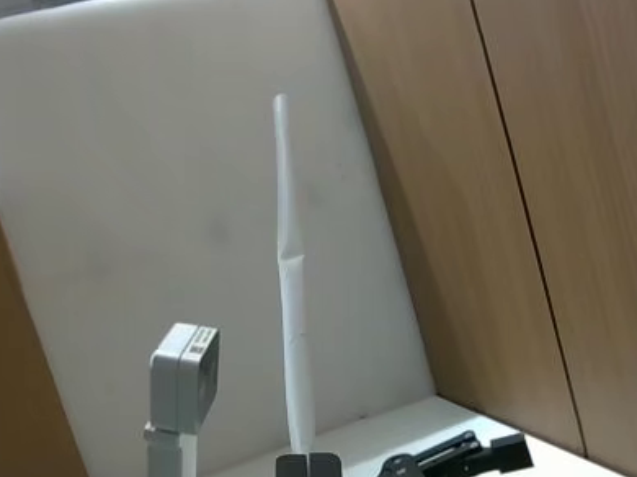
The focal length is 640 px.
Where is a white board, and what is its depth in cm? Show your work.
Position in the image: (120, 120)
Edges: (18, 267), (372, 171)
Size in pixels = √((372 - 18)² + (267 - 171)²) = 367 px
Physical size ≈ 52.8 cm
Distance from the camera = focal length × physical size / size in pixels = 640 × 52.8 / 367 = 92.1 cm
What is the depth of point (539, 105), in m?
0.556
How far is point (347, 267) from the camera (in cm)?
97.4
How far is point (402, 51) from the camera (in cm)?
76.8
